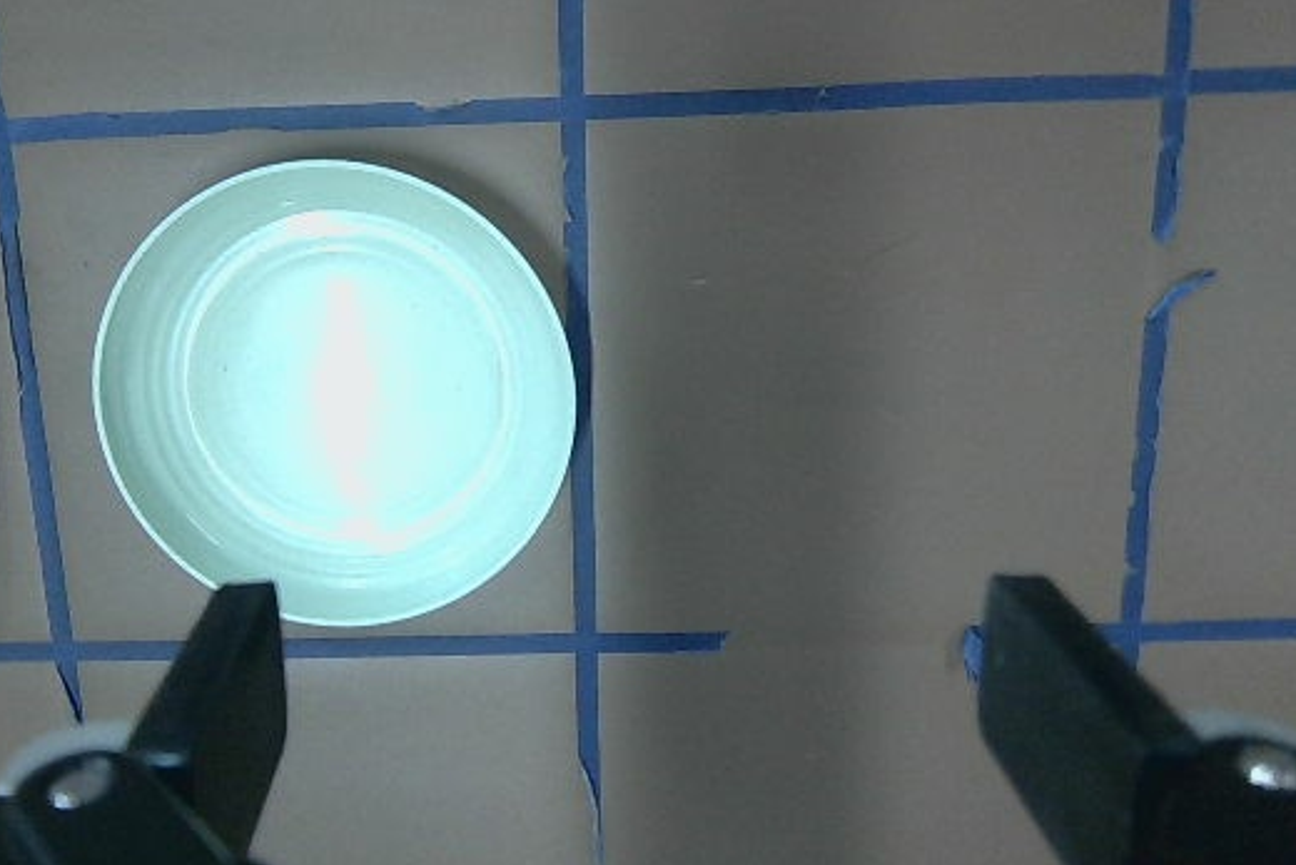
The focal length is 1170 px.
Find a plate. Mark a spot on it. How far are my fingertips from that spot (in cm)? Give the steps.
Where the fingertips would meet: at (629, 610), depth ≈ 15.9 cm
Plate: at (335, 382), depth ≈ 49.6 cm
Ahead = object depth - fingertip depth = 49.6 - 15.9 = 33.7 cm
Right of the fingertips ≈ -10.1 cm
Down from the fingertips ≈ -1.5 cm
Distance = sqrt(ahead^2 + right^2 + down^2) = sqrt(33.7^2 + (-10.1)^2 + (-1.5)^2) = 35.2 cm
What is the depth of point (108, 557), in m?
0.523
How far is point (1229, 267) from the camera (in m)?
0.476
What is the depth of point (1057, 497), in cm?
50.0
